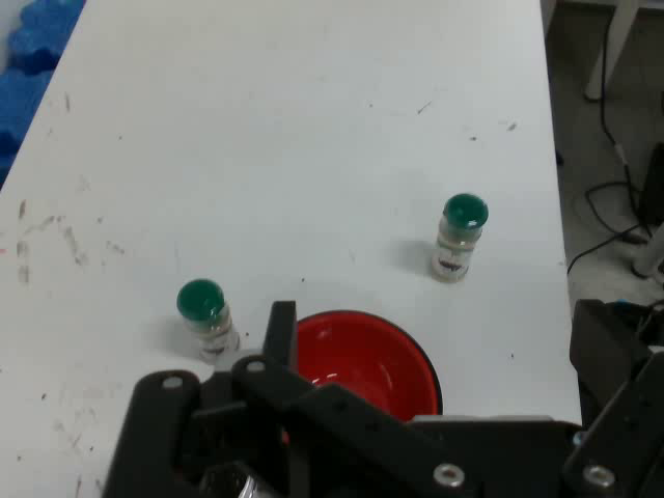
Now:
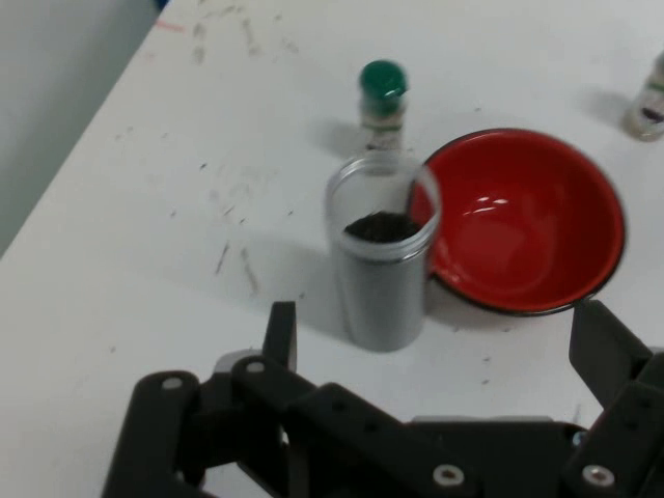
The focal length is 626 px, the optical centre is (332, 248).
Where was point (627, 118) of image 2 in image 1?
[430, 266]
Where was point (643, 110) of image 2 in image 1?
[441, 262]
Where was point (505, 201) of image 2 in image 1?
[336, 374]
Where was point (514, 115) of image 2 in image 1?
[335, 280]
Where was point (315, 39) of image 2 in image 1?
[140, 236]
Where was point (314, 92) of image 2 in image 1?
[147, 292]
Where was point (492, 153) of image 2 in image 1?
[316, 336]
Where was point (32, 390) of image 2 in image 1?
out of view
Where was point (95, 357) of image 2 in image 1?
out of view
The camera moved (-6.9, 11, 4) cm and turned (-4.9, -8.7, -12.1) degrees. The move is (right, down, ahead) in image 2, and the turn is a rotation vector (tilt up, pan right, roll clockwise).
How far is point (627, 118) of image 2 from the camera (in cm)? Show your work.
Match in image 1: (430, 266)
Lens distortion: small
With the camera's turn undone = (430, 266) rotated by (4.9, 8.7, 12.1) degrees = (529, 244)
Parallax in y = 244 - 118 = 126 px
Pixels from centre = 244 - 248 = -4 px
Depth = (focal length · move down - pixels from centre · move ahead) / parallax = (626 · 11 - (-4) · 4) / 126 = (6886 - (-16)) / 126 = 6902 / 126 = 54.8 cm
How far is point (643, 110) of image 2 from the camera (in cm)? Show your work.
Match in image 1: (441, 262)
Lens distortion: small
With the camera's turn undone = (441, 262) rotated by (4.9, 8.7, 12.1) degrees = (542, 242)
Parallax in y = 242 - 110 = 132 px
Pixels from centre = 242 - 248 = -6 px
Depth = (focal length · move down - pixels from centre · move ahead) / parallax = (626 · 11 - (-6) · 4) / 132 = (6886 - (-24)) / 132 = 6910 / 132 = 52.3 cm
